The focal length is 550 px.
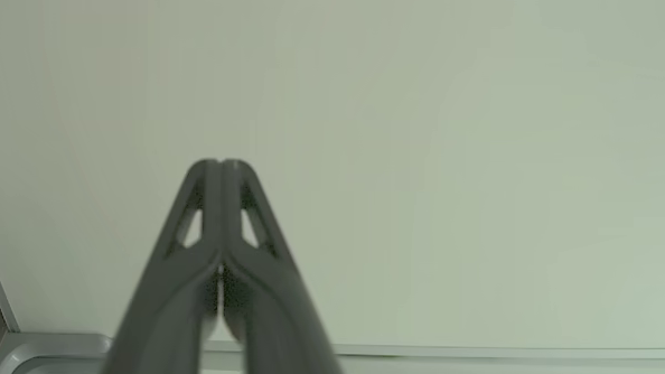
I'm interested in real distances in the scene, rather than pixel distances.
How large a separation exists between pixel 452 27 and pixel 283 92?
0.19 meters

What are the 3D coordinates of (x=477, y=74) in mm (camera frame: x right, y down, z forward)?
(154, -123, 628)

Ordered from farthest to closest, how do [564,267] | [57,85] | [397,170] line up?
[564,267]
[397,170]
[57,85]

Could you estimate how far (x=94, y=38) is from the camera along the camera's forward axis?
1.844 feet

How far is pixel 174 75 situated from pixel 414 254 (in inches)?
16.03

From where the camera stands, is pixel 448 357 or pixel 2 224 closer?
pixel 2 224

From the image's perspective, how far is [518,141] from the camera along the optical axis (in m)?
0.68

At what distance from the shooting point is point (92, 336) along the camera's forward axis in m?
0.85

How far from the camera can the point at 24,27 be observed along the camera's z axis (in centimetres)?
54.3

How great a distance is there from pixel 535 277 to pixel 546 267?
21 millimetres

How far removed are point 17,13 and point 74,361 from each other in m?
0.61

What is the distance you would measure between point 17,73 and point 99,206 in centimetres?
21.3

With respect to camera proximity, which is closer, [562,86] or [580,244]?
[562,86]

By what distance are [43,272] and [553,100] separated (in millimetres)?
716

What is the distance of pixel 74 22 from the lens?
1.799ft

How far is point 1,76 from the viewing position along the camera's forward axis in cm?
57.3

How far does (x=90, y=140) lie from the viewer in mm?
638

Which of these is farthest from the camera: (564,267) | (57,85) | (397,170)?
(564,267)

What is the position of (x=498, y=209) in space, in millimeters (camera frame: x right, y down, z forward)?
(203, 26, 744)

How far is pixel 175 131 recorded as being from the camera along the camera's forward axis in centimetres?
64.4

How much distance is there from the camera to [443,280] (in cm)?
82.1

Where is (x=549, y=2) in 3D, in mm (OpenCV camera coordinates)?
(212, -184, 584)

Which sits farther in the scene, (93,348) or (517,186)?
(93,348)
